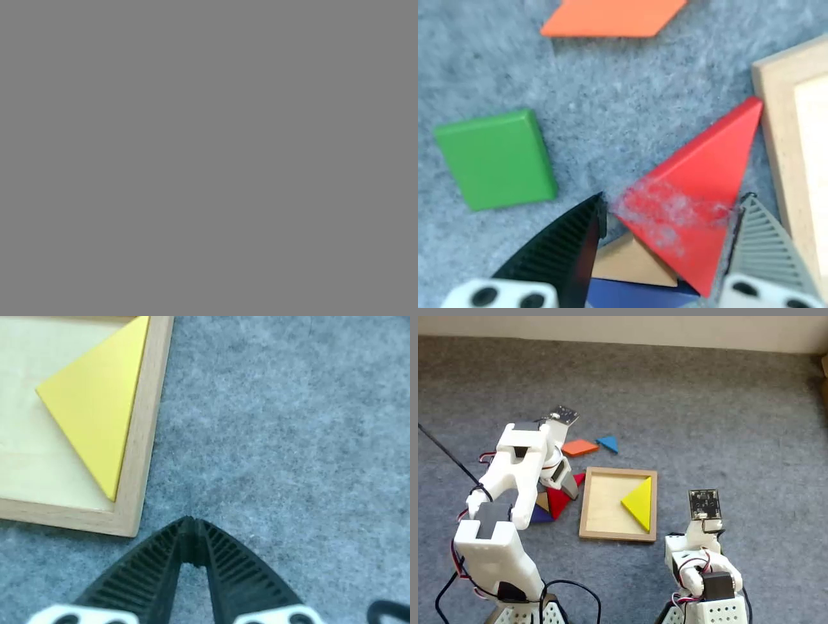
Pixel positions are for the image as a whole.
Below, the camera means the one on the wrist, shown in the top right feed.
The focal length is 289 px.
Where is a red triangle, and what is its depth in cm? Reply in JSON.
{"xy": [700, 186], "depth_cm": 10.8}
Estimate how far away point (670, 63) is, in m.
0.098
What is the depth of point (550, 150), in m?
0.112
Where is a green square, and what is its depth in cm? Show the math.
Pixel: (495, 159)
Opposite edges: (451, 172), (547, 151)
Apparent size = sqrt((547 - 451)^2 + (172 - 151)^2) = 98 px
Real size ≈ 3.5 cm
Depth = focal length * real size / apparent size = 289 * 3.5 / 98 = 10.3 cm
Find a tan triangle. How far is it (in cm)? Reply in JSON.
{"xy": [633, 263], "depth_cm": 12.5}
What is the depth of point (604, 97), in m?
0.103
